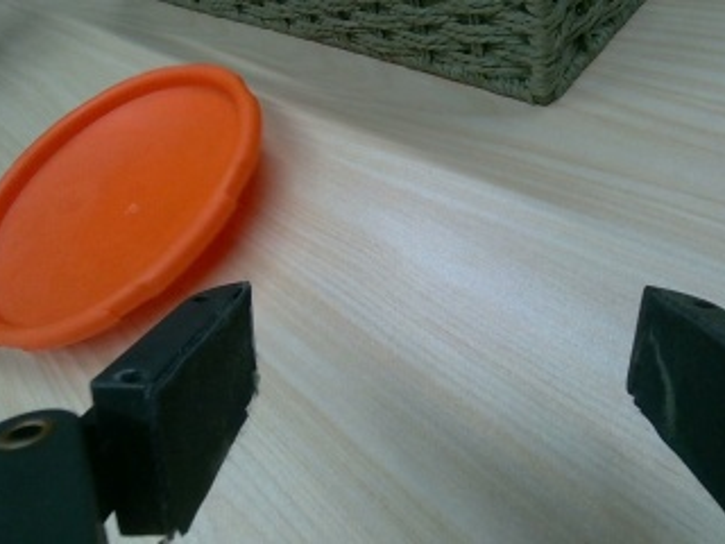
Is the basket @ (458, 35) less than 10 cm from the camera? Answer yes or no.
No.
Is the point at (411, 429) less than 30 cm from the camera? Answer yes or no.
Yes.
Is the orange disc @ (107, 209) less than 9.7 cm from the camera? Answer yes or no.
No.
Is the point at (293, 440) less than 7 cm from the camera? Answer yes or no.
No.
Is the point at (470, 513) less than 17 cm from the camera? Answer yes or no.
Yes.
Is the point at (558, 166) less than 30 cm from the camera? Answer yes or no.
Yes.
